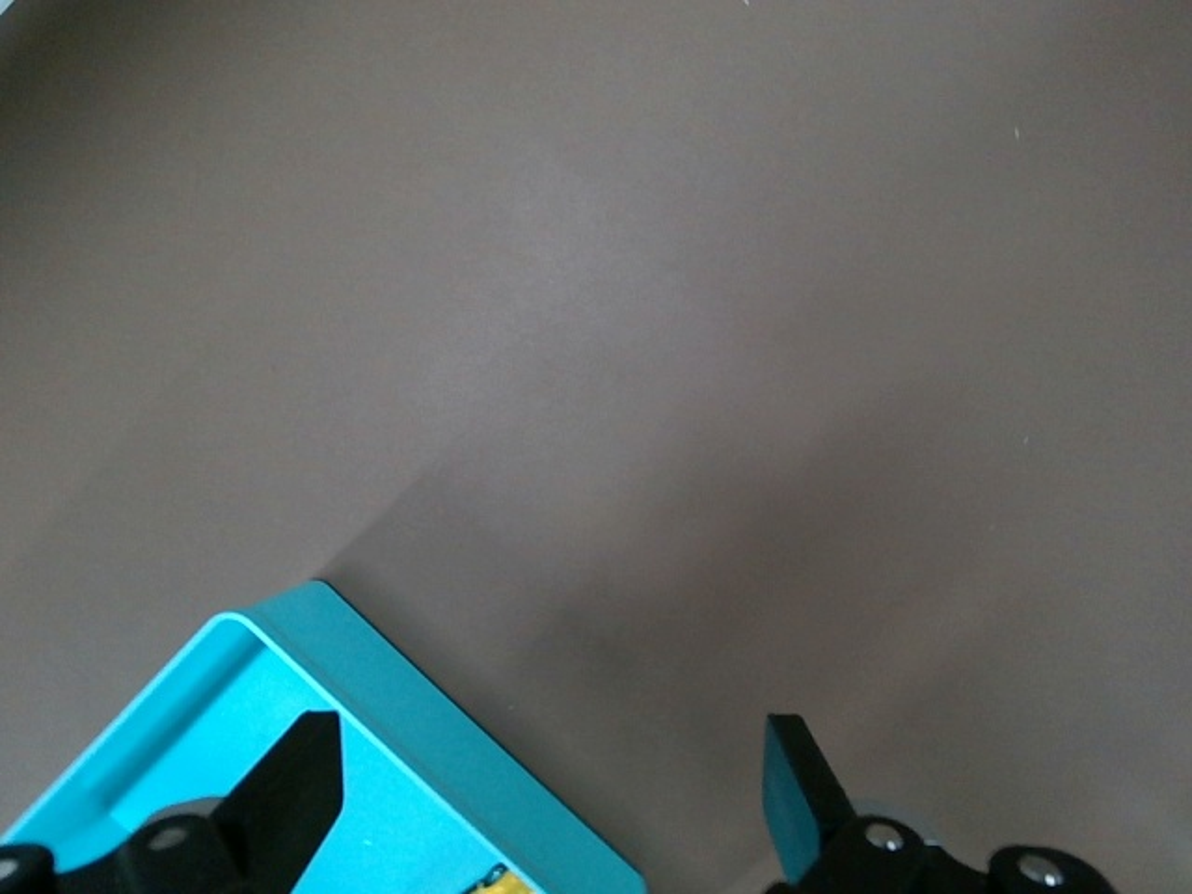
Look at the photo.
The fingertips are 28.3 cm off the table.
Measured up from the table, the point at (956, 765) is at 0.0 cm.
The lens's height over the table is 43.9 cm.
